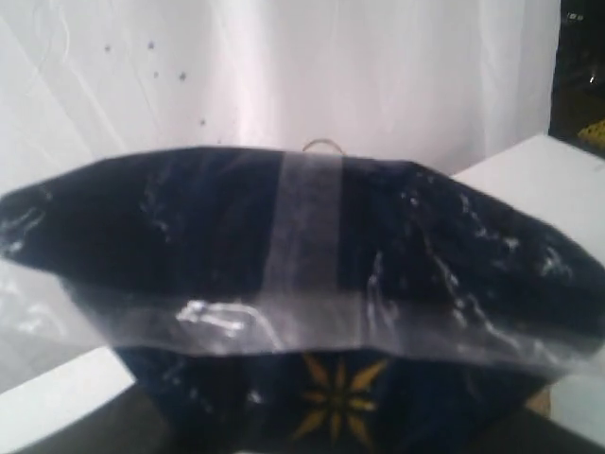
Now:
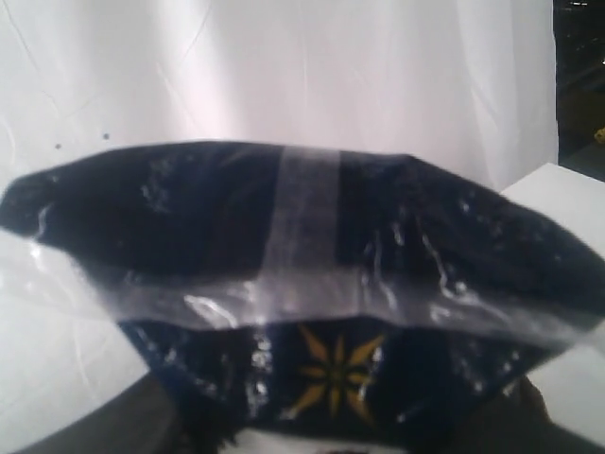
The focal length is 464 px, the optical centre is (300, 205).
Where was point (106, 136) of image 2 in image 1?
[152, 48]
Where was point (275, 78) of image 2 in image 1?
[309, 15]
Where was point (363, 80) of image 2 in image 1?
[387, 30]
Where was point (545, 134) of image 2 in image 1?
[541, 110]
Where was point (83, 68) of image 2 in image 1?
out of view
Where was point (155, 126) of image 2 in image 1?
[197, 45]
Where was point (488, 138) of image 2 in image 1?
[489, 105]
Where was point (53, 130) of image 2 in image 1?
[106, 35]
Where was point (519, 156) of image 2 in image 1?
[515, 127]
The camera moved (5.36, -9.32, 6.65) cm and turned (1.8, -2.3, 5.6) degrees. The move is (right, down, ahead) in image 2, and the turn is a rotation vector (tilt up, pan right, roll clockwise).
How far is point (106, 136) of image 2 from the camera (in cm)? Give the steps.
In image 1: (152, 48)
Lens distortion: small
Corrected for the turn = (152, 48) rotated by (-1.8, 2.3, -5.6) degrees = (160, 80)
Shift in y = 80 − 136 = -56 px
Pixels from centre = 80 − 205 = -125 px
Depth = (focal length × move down − pixels from centre × move ahead) ÷ shift = (464 × (-9.32) − (-125) × 6.65) ÷ (-56) = (-4324.48 − (-831.25)) ÷ (-56) = -3493.23 ÷ (-56) = 62.4 cm
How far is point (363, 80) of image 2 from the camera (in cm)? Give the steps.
In image 1: (387, 30)
Lens distortion: small
Corrected for the turn = (387, 30) rotated by (-1.8, 2.3, -5.6) degrees = (388, 37)
Shift in y = 37 − 80 = -43 px
Pixels from centre = 37 − 205 = -168 px
Depth = (focal length × move down − pixels from centre × move ahead) ÷ shift = (464 × (-9.32) − (-168) × 6.65) ÷ (-43) = (-4324.48 − (-1117.2)) ÷ (-43) = -3207.28 ÷ (-43) = 74.6 cm
